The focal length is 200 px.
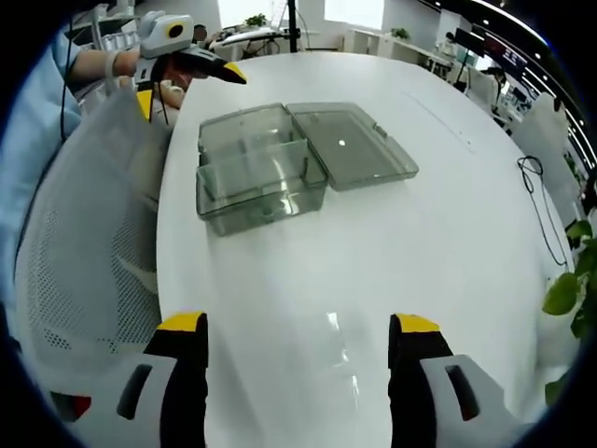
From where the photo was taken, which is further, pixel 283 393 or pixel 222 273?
pixel 222 273

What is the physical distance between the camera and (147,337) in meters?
0.132

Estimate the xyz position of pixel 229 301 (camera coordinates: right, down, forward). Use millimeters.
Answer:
(-60, 64, 157)

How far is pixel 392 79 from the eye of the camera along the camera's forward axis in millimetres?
438

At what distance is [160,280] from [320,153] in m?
0.218

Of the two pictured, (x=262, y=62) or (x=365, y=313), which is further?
(x=262, y=62)

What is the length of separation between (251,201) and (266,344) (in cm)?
11.7

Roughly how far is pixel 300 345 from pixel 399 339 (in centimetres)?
9.4

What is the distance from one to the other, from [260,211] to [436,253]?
0.609 feet

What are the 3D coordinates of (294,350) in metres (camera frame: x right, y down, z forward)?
(-0.004, 0.098, 0.138)

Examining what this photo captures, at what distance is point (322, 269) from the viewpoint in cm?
17.1

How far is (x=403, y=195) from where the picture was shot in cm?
21.1

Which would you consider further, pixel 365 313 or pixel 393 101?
pixel 393 101

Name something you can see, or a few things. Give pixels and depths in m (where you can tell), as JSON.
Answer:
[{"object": "white mesh chair", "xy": [94, 234]}, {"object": "box", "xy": [253, 200], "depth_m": 0.149}]

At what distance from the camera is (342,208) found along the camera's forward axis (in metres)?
0.202

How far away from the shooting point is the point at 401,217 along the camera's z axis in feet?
0.646

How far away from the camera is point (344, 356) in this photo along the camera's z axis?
134mm

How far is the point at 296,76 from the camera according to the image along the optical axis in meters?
0.401
